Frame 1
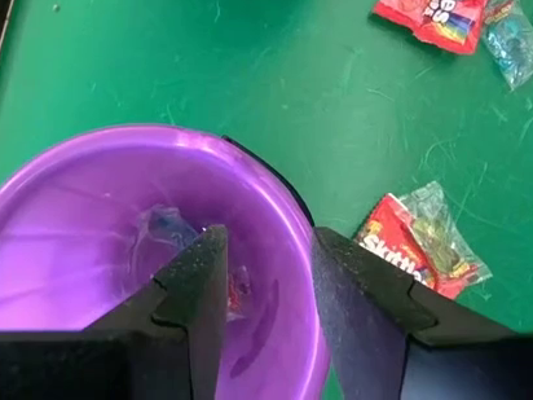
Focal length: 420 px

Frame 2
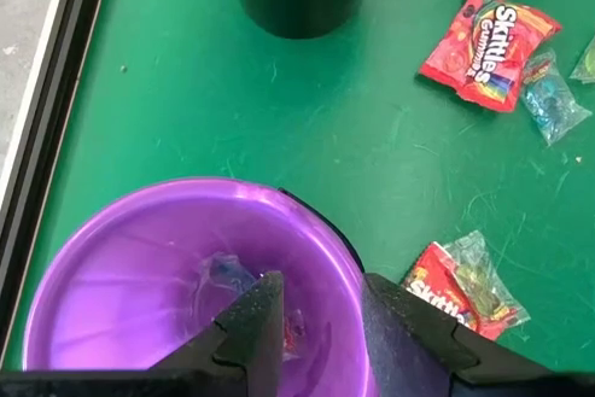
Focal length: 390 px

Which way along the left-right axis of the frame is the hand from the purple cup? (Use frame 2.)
right
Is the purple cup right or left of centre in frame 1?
left
